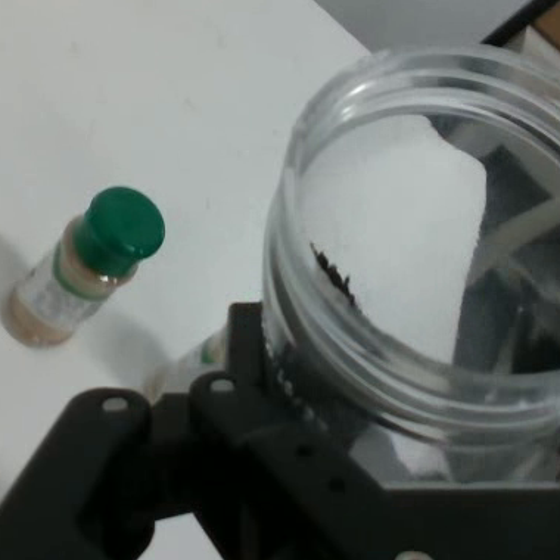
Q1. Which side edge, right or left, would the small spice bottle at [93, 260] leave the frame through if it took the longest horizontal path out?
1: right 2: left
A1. 1

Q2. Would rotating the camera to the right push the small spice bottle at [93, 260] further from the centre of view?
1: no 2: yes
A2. 2

